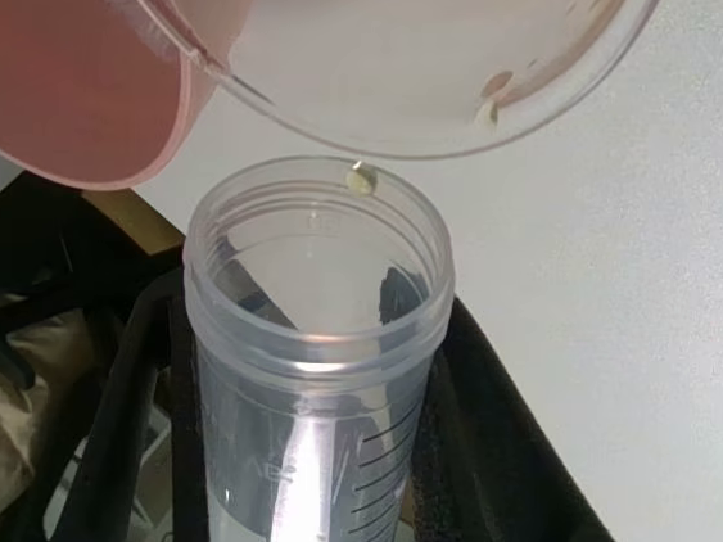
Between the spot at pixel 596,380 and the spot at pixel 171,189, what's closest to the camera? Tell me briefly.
Pretty sure it's the spot at pixel 596,380.
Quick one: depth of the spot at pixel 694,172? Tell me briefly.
9.0 in.
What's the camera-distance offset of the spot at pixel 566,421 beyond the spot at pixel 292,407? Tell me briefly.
Around 9.1 in deeper.
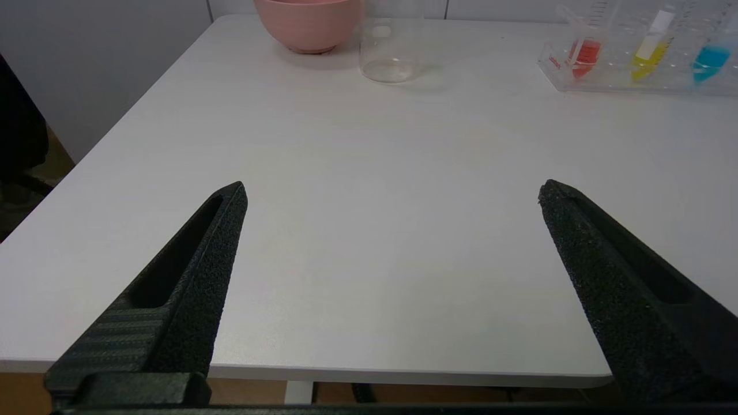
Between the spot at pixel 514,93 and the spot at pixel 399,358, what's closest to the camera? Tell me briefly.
Pretty sure it's the spot at pixel 399,358.
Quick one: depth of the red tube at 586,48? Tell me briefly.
18.3 in.
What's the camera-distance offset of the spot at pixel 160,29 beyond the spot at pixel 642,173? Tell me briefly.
Around 12.8 in deeper.
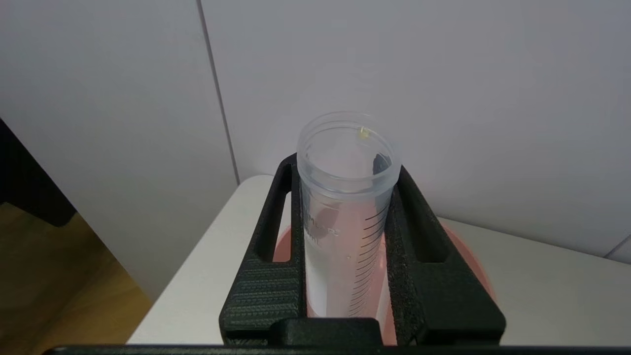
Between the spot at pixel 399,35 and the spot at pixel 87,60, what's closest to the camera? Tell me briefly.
Pretty sure it's the spot at pixel 399,35.
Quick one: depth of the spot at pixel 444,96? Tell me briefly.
10.2 in.
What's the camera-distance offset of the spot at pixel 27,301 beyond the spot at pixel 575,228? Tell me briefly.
Around 31.6 in deeper.
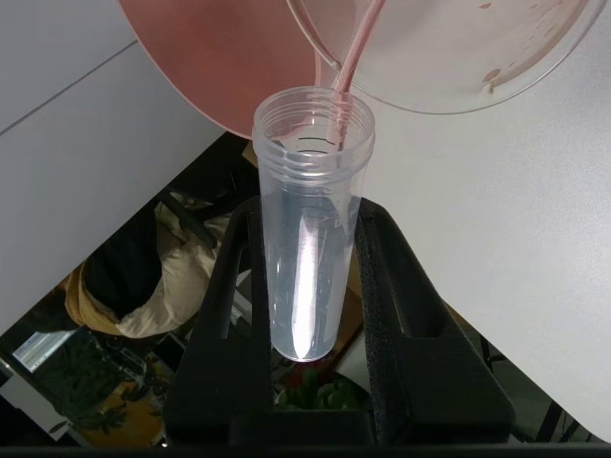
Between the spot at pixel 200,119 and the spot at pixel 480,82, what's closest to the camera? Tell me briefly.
Pretty sure it's the spot at pixel 480,82.
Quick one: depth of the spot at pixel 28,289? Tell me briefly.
22.6 in.
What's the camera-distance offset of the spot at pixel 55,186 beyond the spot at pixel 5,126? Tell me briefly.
Around 4.7 in deeper.
